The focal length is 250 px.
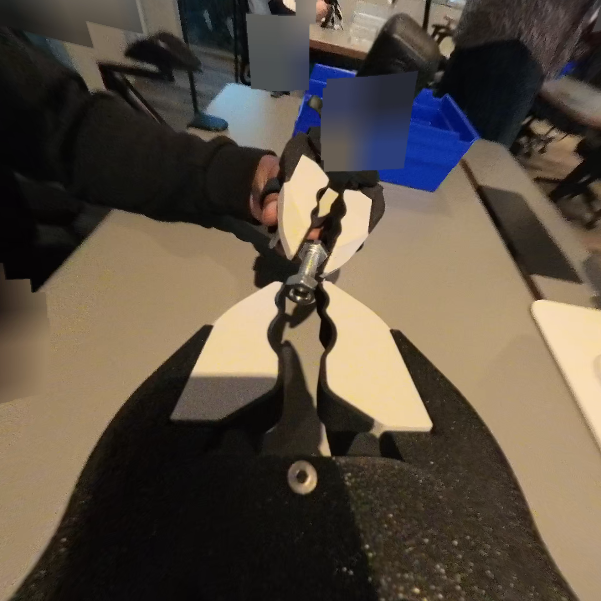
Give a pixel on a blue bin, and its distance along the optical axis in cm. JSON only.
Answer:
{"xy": [432, 146], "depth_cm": 41.0}

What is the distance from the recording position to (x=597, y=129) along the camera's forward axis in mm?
1740

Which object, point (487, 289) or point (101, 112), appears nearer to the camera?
point (101, 112)

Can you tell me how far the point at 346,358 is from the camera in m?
0.079

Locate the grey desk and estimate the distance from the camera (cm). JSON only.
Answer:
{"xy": [146, 292], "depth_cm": 26.2}

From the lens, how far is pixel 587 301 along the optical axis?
0.368m

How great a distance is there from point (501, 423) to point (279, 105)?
740mm

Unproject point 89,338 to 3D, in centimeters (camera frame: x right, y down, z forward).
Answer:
(-18.9, 3.4, 22.6)

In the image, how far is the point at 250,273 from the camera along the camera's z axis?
29.9 cm

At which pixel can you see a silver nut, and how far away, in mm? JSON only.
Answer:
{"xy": [300, 290], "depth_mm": 135}

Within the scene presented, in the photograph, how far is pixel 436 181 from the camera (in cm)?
46.1

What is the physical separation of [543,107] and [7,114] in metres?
2.983

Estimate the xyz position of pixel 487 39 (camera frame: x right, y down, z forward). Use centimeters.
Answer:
(50.5, -70.5, 68.0)

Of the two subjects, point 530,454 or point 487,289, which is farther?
point 487,289

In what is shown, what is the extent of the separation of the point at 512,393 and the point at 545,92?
261.8cm

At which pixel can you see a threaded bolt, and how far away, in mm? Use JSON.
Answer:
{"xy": [309, 261], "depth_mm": 144}

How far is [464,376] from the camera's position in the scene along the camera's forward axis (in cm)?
26.6

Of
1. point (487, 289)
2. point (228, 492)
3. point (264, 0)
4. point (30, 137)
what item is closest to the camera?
point (228, 492)

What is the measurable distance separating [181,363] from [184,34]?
2.014 m

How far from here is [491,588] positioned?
0.037 meters

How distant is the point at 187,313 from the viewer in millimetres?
256
